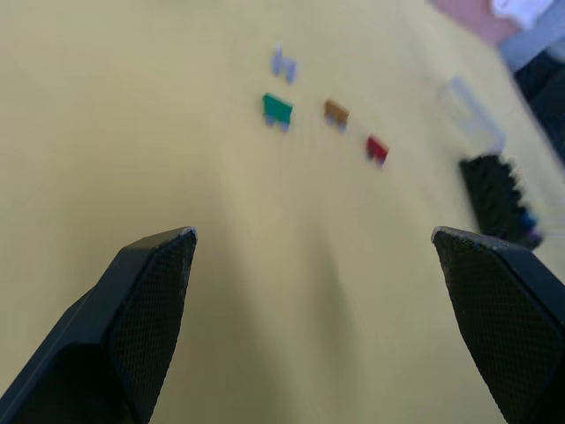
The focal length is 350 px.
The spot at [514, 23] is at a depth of 0.677 m.
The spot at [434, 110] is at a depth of 0.352 m.
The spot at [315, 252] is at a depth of 0.167 m.
